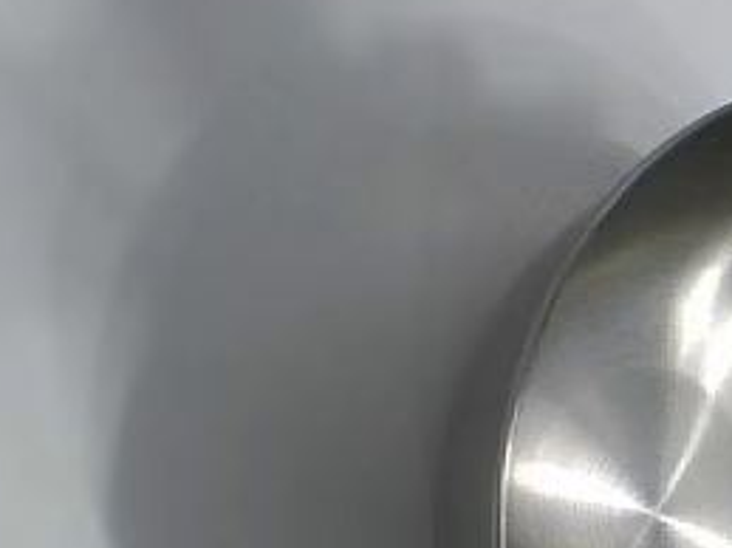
Q1. the camera and the spot at pixel <501, 148> more than 30 in apart?
A. No
B. Yes
A1. A

Q2. the spot at pixel <583, 122> vs the spot at pixel <66, 182>, which is further away
A. the spot at pixel <66, 182>
B. the spot at pixel <583, 122>
A2. B

Q3. Where along the depth axis is the spot at pixel <346, 213>, counting from the camera?
A. 5.5 in
B. 13.9 in
C. 22.2 in
D. 8.7 in
A3. B

Q4. Q: distance between the spot at pixel <168, 15> and the spot at pixel <501, 148>?
A. 3.6 in
B. 7.7 in
A4. A

Q5. What's the distance from my viewpoint to the spot at pixel <210, 26>?
A. 26.7 in
B. 103.0 in
C. 13.6 in
D. 52.5 in
A5. C

Q6. what is distance between the spot at pixel <583, 122> and the spot at pixel <346, 213>
A. 11.4 in
B. 2.9 in
C. 5.8 in
D. 1.5 in
A6. B

Q7. What's the depth of the spot at pixel <168, 15> in this frame?
A. 26.7 in
B. 105.1 in
C. 53.0 in
D. 13.4 in
A7. D

